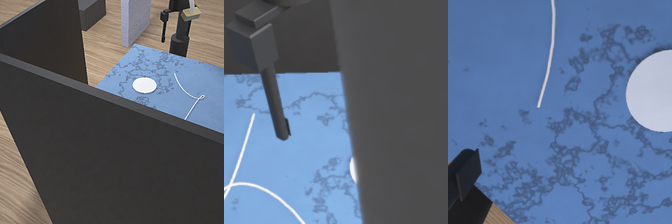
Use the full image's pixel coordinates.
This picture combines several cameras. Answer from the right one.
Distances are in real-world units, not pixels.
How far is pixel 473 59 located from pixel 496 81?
0.04m

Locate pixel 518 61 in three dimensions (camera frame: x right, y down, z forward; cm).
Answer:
(-4.7, -5.7, 31.9)

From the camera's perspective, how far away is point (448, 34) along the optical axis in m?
0.32

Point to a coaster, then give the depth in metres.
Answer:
(668, 90), 0.314 metres

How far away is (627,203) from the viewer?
0.37m

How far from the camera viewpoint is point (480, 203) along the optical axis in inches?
19.01

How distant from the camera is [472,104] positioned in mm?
339

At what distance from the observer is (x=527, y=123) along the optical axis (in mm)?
342

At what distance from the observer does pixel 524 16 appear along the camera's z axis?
304mm

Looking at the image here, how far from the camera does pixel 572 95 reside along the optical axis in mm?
327

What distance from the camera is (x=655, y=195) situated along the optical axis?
14.29 inches

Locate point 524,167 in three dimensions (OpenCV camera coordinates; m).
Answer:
(-0.046, 0.073, 0.362)
